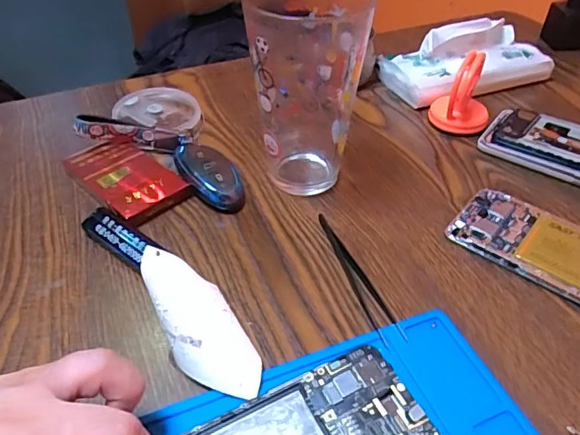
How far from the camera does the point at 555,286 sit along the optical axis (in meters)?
0.312

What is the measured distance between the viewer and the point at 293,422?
244 mm

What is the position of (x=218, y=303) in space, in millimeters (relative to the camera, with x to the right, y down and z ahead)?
(-41, 49, 272)

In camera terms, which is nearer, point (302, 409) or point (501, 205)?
point (302, 409)

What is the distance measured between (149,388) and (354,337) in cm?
12.0

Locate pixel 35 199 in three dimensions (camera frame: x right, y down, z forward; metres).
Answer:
(-0.203, -0.015, 0.384)

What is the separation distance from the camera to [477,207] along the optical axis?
0.366 metres

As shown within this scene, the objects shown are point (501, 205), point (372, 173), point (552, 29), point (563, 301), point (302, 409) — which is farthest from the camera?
point (552, 29)

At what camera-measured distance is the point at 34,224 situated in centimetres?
35.8

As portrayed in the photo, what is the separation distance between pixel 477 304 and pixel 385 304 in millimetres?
60

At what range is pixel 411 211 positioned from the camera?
1.229 ft

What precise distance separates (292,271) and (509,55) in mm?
363

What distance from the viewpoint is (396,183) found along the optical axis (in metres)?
0.402

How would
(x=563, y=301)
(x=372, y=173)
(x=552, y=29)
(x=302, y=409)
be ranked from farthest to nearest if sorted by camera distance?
(x=552, y=29), (x=372, y=173), (x=563, y=301), (x=302, y=409)

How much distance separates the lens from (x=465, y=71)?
41.9cm

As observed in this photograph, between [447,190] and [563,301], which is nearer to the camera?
[563,301]

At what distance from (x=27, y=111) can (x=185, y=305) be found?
1.080 ft

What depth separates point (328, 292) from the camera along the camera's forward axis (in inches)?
12.42

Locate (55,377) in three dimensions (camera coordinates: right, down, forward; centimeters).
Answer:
(-10.2, 6.9, 20.9)

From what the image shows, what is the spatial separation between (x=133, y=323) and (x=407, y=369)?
0.166 meters

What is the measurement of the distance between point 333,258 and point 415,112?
219 mm

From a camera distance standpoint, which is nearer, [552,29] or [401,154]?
[401,154]

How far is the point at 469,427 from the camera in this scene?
0.248 metres
